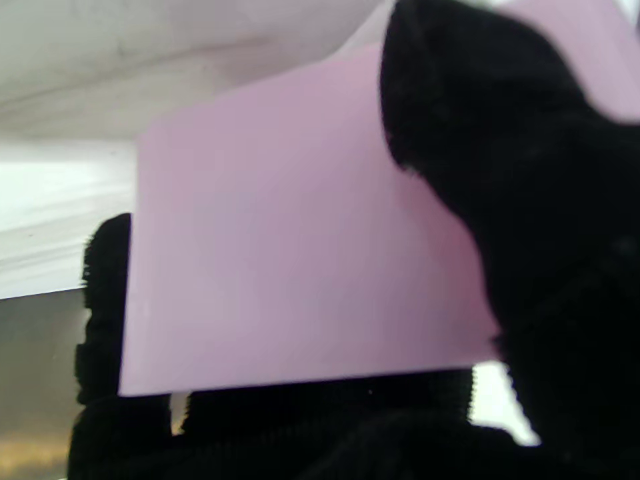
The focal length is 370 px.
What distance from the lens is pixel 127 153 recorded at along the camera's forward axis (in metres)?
0.149

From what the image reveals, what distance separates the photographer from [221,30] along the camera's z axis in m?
0.102

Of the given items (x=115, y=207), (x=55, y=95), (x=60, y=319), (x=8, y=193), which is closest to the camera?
(x=55, y=95)

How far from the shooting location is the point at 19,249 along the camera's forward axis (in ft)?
0.741

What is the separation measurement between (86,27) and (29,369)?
37.1 cm

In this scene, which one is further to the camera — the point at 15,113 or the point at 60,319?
the point at 60,319

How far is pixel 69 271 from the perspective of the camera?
0.995 feet

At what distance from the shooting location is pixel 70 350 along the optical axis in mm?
350

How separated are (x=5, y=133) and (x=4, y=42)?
0.146 feet

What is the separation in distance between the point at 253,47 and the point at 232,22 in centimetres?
1.1

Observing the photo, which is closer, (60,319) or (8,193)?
(8,193)

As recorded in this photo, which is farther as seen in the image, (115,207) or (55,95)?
(115,207)

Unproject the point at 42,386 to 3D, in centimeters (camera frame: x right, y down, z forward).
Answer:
(-26.5, 14.0, 32.9)

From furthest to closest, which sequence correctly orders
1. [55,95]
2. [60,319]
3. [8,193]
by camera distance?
[60,319] → [8,193] → [55,95]

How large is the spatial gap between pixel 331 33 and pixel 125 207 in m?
0.151

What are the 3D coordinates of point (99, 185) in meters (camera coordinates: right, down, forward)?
(-0.108, -0.027, 0.171)

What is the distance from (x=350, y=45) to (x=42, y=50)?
0.090m

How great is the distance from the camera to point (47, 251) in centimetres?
24.3

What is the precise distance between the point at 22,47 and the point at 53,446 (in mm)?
371

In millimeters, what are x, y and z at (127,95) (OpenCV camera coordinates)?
(-64, -48, 116)

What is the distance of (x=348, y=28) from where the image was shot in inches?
4.49

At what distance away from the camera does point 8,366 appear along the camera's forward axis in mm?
322

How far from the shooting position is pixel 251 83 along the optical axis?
0.126 metres
